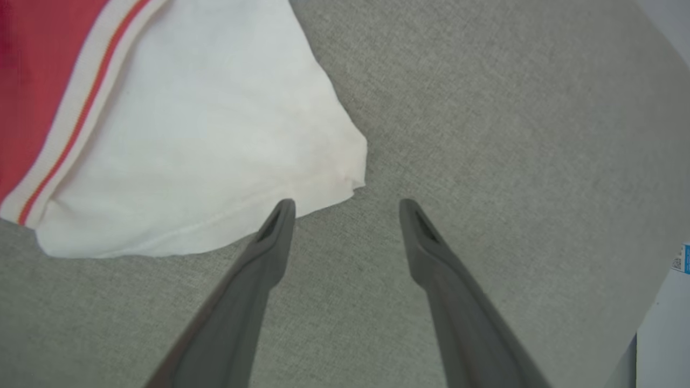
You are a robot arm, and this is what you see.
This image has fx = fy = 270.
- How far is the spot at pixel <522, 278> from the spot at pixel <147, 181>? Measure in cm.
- 22.6 centimeters
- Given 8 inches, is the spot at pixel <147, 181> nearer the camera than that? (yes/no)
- yes
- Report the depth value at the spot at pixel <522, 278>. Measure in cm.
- 17.3 centimeters
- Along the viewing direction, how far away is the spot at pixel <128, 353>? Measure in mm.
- 134 millimeters
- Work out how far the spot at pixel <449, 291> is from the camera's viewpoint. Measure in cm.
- 6.9 centimeters
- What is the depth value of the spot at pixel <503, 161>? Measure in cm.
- 15.9 centimeters
